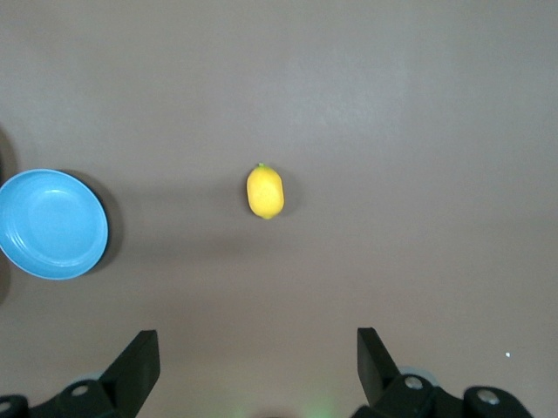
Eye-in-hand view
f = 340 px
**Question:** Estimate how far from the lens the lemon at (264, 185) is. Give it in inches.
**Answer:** 21.3

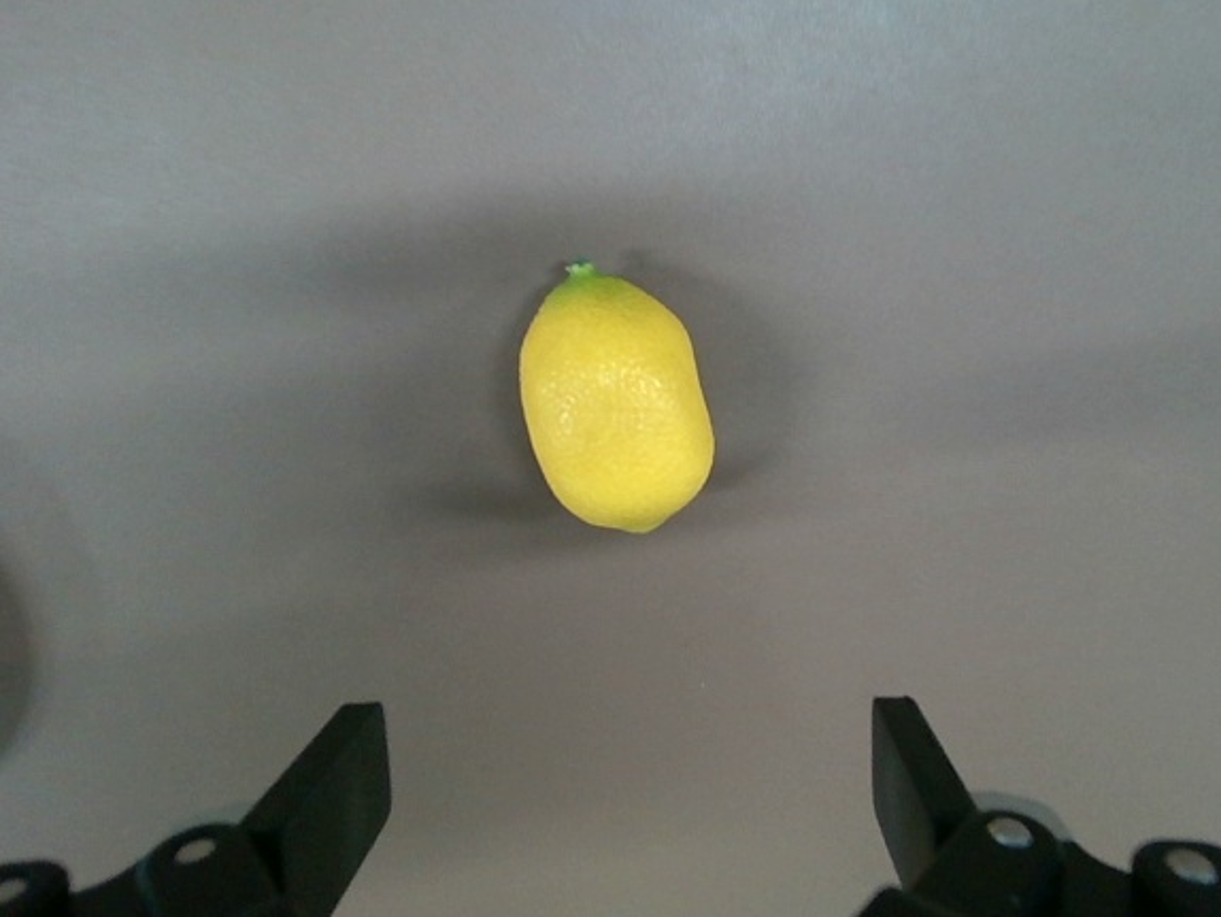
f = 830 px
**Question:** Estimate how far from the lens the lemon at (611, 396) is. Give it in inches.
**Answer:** 9.8

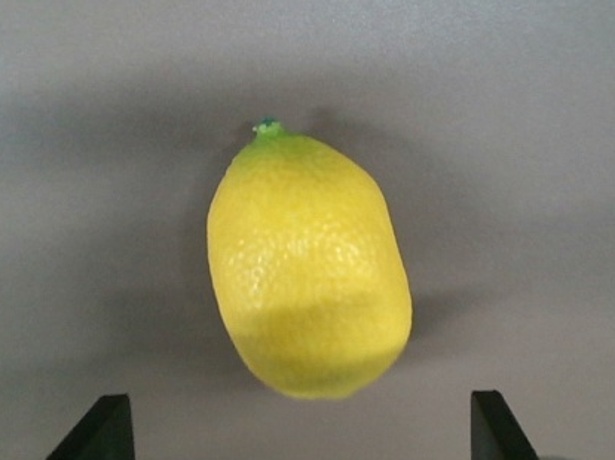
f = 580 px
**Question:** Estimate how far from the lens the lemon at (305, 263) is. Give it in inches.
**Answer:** 6.3

